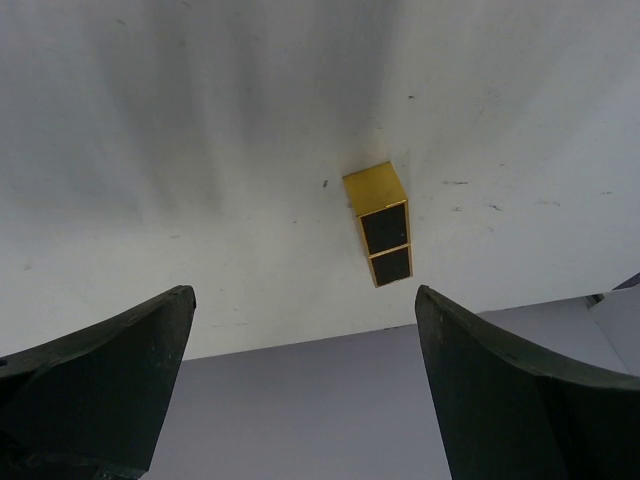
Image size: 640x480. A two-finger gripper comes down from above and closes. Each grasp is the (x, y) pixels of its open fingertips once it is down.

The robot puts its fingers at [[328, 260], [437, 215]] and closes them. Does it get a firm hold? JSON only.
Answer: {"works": true}

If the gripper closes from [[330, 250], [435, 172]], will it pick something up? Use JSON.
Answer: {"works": true}

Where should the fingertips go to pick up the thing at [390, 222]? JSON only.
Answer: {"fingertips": [[334, 232], [420, 206]]}

